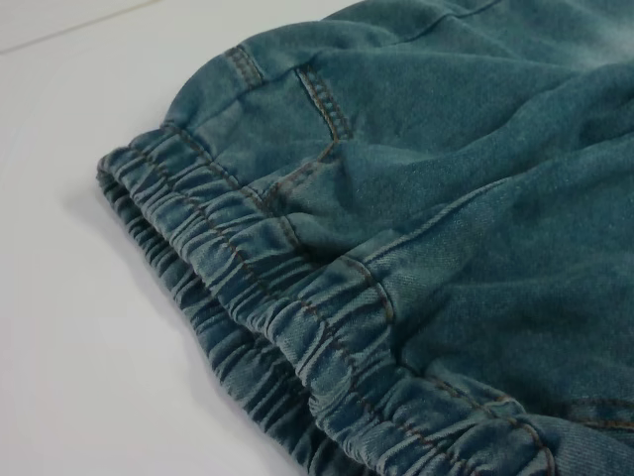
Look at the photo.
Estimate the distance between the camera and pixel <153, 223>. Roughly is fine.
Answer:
254 millimeters
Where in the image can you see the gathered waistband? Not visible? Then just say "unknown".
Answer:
<297, 317>
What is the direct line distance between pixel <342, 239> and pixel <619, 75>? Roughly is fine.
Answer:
166 millimeters
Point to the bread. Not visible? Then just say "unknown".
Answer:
unknown
